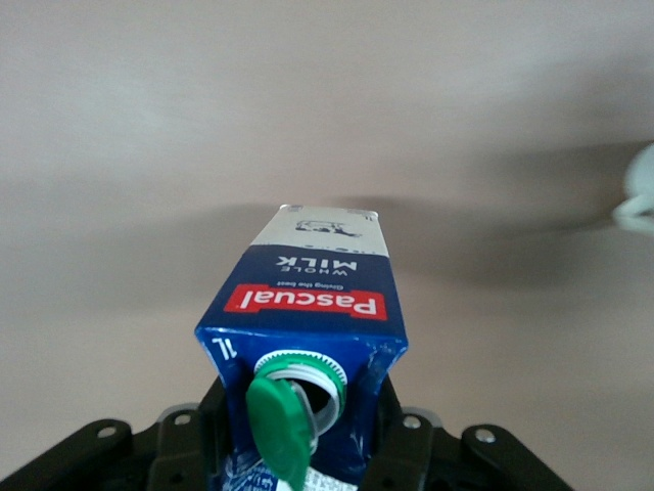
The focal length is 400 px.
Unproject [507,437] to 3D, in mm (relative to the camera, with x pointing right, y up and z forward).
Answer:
(49, -52, 109)

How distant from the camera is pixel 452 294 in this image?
0.438 meters

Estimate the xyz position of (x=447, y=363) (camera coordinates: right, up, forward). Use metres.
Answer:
(0.137, -0.133, 0.462)

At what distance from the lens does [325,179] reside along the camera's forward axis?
40.1 centimetres

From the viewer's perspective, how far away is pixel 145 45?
36.5 centimetres

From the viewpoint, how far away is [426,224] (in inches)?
16.37

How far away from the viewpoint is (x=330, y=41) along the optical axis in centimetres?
36.6

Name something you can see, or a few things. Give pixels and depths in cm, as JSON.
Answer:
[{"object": "milk", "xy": [313, 298], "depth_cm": 13.6}]

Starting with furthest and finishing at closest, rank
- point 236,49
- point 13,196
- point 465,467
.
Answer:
point 13,196 → point 236,49 → point 465,467

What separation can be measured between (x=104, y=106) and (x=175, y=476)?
1.297 feet

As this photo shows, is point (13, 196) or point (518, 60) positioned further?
point (13, 196)

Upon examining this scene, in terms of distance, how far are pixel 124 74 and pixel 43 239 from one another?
0.640 ft

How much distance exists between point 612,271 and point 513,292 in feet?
0.361

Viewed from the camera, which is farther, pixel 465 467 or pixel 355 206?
pixel 355 206

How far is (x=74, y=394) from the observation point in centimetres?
47.0

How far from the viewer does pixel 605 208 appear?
41.3cm

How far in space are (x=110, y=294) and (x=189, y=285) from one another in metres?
0.089

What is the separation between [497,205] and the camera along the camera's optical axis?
41.1 centimetres
